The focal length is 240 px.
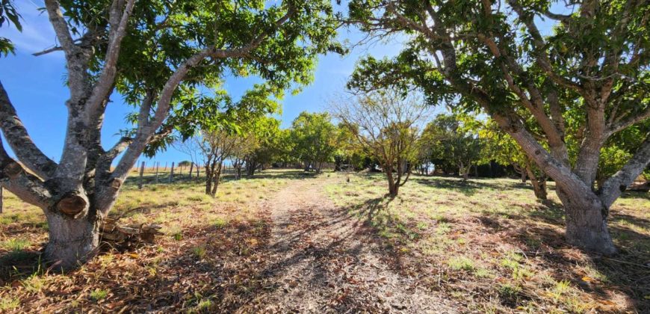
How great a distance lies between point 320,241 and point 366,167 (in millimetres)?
44462

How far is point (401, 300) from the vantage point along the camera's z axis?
3.28m

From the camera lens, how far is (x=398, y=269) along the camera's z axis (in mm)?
4227

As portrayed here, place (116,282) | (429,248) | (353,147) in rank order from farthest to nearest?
(353,147) → (429,248) → (116,282)

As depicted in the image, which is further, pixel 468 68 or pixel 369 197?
pixel 369 197

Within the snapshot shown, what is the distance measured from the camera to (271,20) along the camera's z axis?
5.36 metres

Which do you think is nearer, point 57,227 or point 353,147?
point 57,227

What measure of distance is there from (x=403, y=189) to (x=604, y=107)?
11.0 m

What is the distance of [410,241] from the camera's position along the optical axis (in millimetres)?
5633

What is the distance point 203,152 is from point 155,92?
8.40 meters

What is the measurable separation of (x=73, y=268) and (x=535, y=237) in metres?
9.53

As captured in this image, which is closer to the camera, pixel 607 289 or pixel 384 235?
pixel 607 289

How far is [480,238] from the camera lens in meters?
5.96

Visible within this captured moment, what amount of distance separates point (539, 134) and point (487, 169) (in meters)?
37.6

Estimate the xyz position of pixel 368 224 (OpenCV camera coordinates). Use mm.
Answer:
(1324, 2049, 7207)

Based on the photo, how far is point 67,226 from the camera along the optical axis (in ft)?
11.5

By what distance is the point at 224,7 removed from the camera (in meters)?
5.53

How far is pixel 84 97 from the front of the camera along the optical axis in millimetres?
3773

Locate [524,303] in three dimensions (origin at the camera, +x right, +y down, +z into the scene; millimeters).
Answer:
(2665, 1955, 3184)

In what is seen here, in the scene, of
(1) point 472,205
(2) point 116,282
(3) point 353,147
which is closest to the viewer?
(2) point 116,282

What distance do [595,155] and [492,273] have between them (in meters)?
4.28

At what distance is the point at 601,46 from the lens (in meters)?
3.77

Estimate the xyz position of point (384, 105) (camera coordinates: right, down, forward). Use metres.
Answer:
(2.96, -2.59, 11.84)
